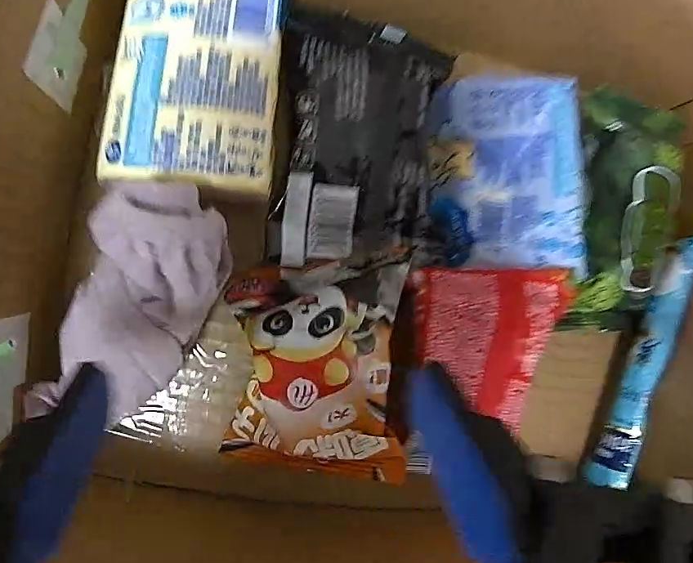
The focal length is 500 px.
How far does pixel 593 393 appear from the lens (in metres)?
0.256

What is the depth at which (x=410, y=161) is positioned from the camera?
20.9 cm

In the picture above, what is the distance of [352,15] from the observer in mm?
209

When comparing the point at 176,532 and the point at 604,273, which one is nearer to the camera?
the point at 176,532

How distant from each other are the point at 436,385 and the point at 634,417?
0.602 feet

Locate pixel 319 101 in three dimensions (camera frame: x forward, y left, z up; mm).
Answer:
(198, 10, 74)

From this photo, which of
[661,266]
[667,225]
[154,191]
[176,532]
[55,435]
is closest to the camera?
[55,435]

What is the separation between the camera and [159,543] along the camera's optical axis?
0.530 ft

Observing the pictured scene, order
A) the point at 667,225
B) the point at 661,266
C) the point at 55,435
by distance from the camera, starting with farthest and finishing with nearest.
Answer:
the point at 661,266 > the point at 667,225 > the point at 55,435

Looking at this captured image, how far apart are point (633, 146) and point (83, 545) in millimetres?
278

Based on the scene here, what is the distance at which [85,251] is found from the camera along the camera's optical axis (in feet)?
0.634

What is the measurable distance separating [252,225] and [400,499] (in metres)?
0.150

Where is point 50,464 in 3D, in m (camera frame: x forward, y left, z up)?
(0.073, 0.050, -0.034)

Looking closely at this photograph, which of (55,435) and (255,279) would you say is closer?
(55,435)

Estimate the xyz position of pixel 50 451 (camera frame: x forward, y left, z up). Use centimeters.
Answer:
(7.4, 5.0, -3.2)

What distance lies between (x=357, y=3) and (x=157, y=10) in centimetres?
9.1

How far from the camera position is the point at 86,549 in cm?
14.2

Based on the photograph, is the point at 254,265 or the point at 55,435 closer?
the point at 55,435

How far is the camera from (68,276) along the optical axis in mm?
192

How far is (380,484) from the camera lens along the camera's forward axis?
22.9 centimetres

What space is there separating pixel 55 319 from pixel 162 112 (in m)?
0.103

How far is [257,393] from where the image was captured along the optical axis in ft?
0.586

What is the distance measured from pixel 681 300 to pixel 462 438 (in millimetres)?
206
